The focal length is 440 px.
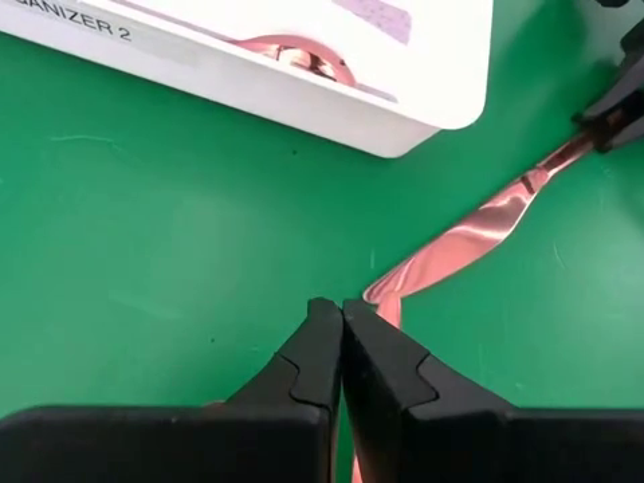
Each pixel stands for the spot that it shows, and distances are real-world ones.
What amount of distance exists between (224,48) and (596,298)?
20.7 centimetres

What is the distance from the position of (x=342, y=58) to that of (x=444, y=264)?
0.110 metres

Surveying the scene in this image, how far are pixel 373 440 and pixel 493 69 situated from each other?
9.22 inches

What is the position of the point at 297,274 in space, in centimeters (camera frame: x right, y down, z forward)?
(-1.0, 1.4, 18.0)

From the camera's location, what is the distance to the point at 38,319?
0.484 feet

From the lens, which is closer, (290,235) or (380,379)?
(380,379)

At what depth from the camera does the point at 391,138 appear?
0.189 m

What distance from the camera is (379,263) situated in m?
0.192

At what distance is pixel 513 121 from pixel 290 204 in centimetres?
13.9

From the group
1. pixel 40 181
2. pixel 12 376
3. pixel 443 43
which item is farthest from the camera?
pixel 443 43

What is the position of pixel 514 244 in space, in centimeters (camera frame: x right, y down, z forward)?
(9.4, 0.2, 21.6)

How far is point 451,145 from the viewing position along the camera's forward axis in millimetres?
225

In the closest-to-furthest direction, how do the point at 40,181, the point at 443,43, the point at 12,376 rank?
the point at 12,376
the point at 40,181
the point at 443,43

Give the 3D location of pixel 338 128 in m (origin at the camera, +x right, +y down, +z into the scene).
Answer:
(0.007, -0.049, 0.188)

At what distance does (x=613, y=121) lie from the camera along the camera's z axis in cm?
25.6

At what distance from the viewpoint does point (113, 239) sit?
6.45 inches

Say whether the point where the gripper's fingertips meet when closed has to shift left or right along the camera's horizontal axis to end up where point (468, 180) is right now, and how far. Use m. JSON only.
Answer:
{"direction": "right", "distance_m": 0.068}

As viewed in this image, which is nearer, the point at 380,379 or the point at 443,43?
the point at 380,379

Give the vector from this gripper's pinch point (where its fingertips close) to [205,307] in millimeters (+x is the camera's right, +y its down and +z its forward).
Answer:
(-50, 5, 56)

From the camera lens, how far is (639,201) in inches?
9.79

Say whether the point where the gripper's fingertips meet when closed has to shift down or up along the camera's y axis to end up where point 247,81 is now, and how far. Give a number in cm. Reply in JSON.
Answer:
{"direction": "up", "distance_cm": 8.2}

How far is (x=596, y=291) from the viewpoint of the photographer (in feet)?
0.723

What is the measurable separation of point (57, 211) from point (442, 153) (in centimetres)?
17.6

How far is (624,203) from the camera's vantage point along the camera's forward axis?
24.5cm

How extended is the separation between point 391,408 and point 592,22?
0.324 metres

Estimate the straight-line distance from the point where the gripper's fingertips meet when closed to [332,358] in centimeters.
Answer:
3.8

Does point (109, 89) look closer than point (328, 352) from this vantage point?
No
